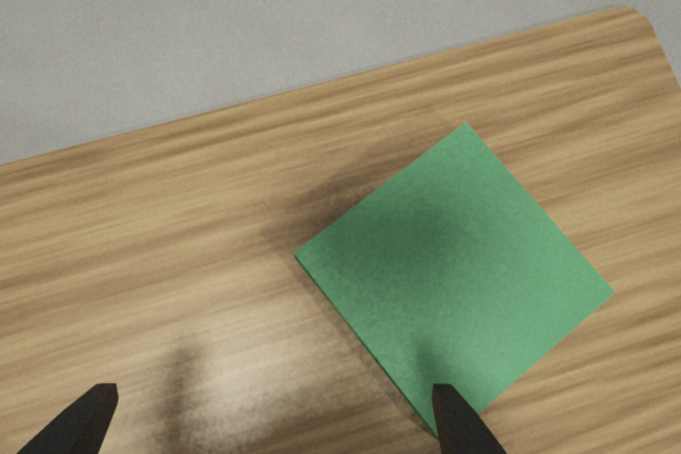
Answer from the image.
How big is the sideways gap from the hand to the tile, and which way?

The lateral shift required before the jaws line up with the tile is 4.8 cm to the right.

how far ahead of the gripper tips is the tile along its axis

Along the gripper's pointing direction, the tile lies ahead of the fingertips by 6.1 cm.

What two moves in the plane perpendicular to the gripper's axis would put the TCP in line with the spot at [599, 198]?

Lining the jaws up with the spot at [599, 198] requires a translation of 10.1 cm to the right and 0.8 cm up.

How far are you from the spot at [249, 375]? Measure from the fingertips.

Measured from the fingertips, the spot at [249, 375] is 6.1 cm away.

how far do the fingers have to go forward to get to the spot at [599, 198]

To be level with the spot at [599, 198], the gripper must still advance 8.6 cm.

